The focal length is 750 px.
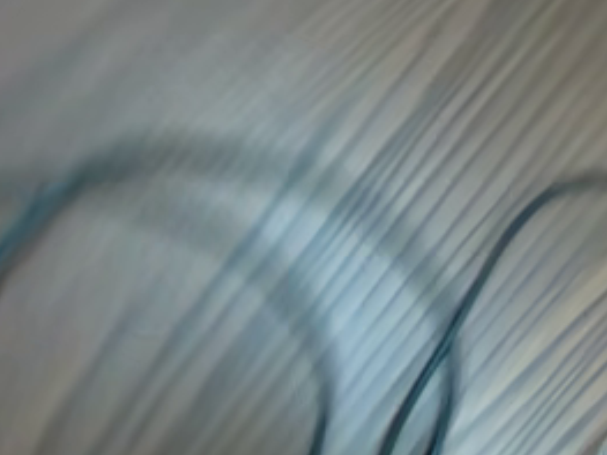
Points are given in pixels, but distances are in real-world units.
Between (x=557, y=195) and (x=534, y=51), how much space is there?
0.064 metres

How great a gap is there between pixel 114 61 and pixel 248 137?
0.194 feet

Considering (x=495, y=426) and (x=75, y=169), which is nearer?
(x=495, y=426)

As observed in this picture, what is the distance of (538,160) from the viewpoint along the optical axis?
31.0cm

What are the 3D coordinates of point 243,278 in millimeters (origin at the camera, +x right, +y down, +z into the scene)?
(-22, 20, 298)

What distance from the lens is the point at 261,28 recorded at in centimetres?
32.1

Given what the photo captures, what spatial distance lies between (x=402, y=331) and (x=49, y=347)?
0.131m

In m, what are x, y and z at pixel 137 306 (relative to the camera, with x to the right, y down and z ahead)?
(-0.061, 0.030, 0.296)

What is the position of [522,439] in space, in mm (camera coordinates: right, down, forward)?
(87, 84, 283)

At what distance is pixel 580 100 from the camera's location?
0.316m

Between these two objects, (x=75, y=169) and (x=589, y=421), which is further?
(x=75, y=169)

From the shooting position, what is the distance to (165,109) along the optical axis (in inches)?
12.33

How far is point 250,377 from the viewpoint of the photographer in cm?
28.9

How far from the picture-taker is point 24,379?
28.9 cm

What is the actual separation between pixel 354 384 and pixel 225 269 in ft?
0.219

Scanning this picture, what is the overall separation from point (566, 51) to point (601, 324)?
0.120 meters

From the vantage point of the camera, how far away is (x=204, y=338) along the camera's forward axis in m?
0.293

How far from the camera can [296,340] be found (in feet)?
0.959

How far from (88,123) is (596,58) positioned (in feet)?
0.694

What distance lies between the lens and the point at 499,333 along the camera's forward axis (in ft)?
0.961
